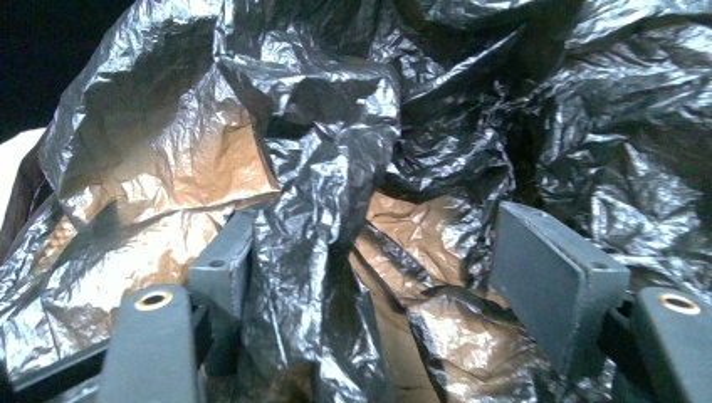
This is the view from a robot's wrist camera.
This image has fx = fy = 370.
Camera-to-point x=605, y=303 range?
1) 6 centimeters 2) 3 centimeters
1
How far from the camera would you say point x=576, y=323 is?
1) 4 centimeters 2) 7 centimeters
2
